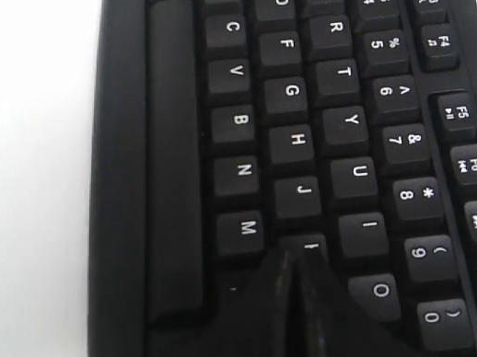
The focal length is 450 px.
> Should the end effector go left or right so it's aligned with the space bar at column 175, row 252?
For the space bar at column 175, row 252, it's left.
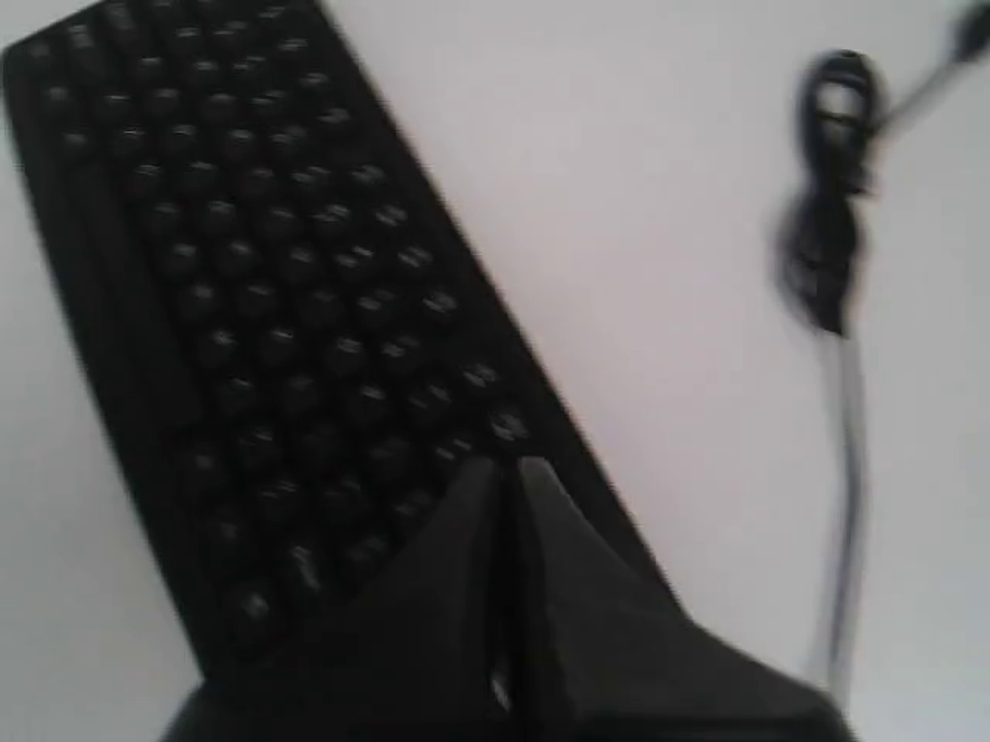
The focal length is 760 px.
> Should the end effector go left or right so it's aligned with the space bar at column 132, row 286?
For the space bar at column 132, row 286, it's left.
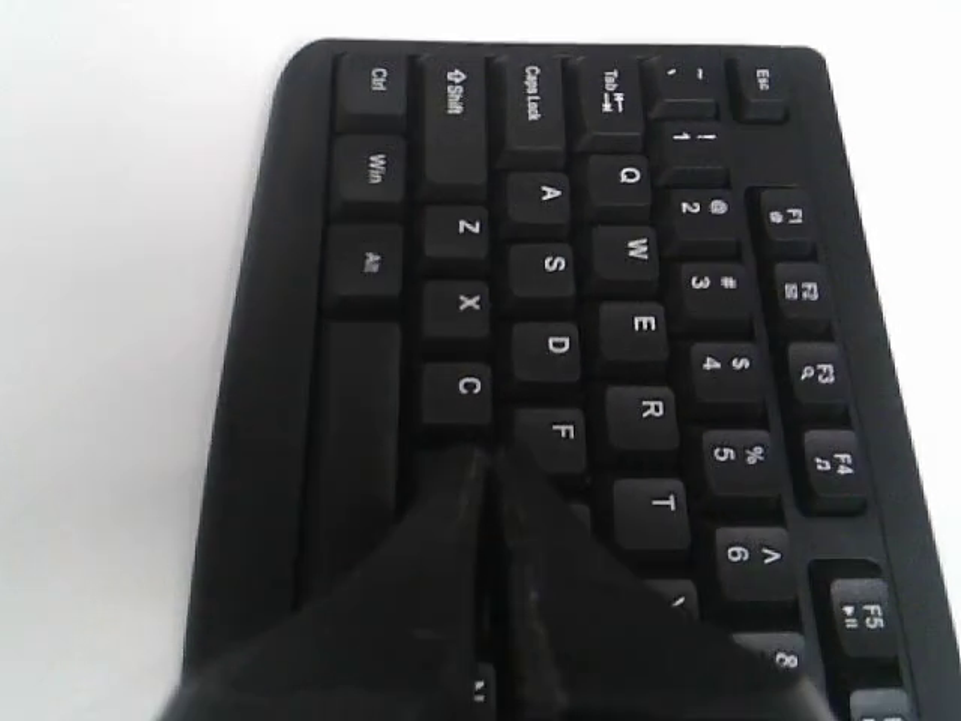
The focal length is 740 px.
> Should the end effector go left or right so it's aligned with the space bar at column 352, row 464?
For the space bar at column 352, row 464, it's left.
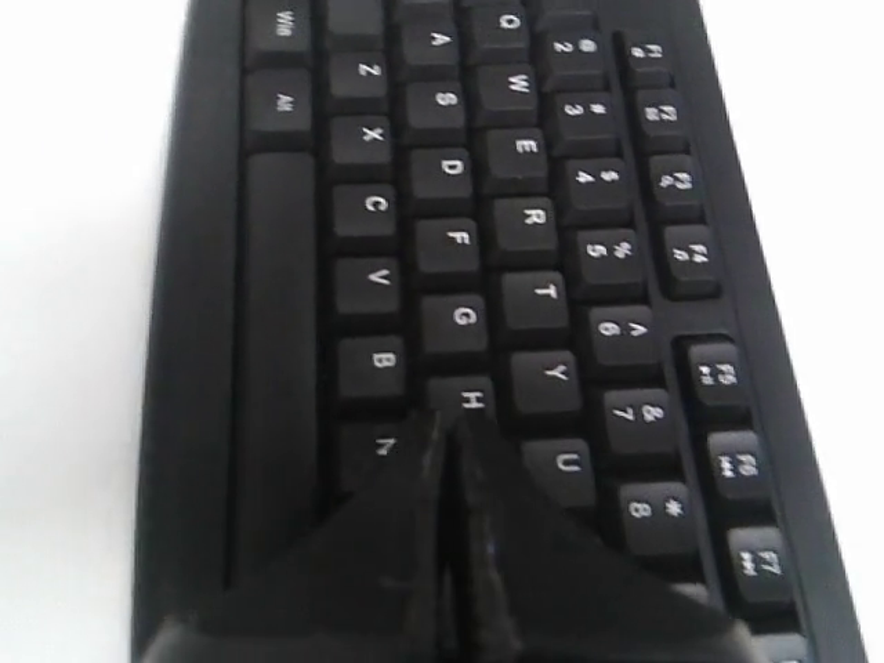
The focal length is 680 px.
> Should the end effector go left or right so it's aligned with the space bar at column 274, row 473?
For the space bar at column 274, row 473, it's left.
